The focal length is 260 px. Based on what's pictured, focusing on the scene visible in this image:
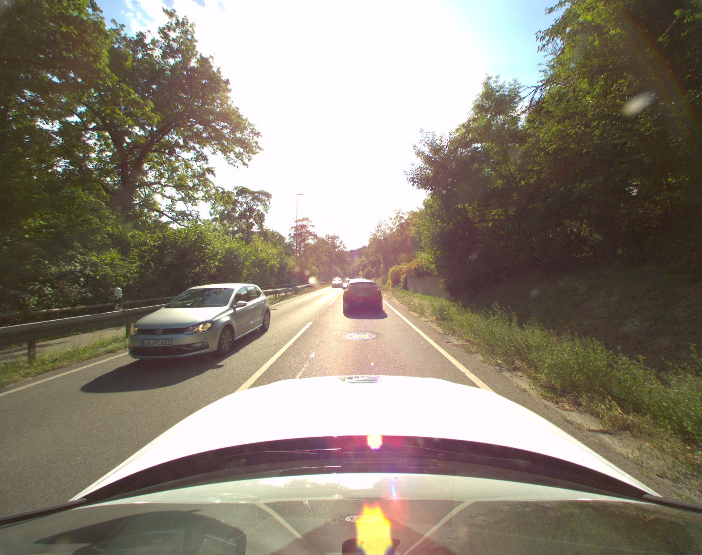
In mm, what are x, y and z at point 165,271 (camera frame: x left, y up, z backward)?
(9797, 210, -13537)

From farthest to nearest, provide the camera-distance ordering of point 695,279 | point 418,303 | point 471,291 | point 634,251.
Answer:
point 418,303, point 471,291, point 634,251, point 695,279

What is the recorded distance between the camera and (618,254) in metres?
7.41

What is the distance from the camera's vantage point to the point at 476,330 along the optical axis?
600 centimetres

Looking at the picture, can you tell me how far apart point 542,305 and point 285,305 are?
26.7ft

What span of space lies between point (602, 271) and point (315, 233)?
1991 inches

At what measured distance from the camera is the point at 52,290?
8272 mm

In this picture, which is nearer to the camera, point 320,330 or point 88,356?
point 88,356

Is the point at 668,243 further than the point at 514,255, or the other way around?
the point at 514,255

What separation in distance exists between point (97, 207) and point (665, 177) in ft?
50.3

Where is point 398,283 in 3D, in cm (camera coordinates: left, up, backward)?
(-494, -86, -3075)

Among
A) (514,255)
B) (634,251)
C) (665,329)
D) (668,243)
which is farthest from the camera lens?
(514,255)

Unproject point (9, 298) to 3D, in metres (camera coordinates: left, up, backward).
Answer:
(9.38, -0.59, -7.11)

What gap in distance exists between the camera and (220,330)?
7214 mm

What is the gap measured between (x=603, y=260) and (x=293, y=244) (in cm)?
5155

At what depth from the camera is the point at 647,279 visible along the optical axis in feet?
18.1

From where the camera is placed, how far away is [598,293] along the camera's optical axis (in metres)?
6.13

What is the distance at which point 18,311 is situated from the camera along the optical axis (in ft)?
23.6

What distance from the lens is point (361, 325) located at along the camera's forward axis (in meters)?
8.30

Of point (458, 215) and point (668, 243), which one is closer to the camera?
point (668, 243)

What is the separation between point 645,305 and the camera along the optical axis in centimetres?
491

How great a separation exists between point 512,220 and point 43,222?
16.5 metres

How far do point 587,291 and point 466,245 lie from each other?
214 inches
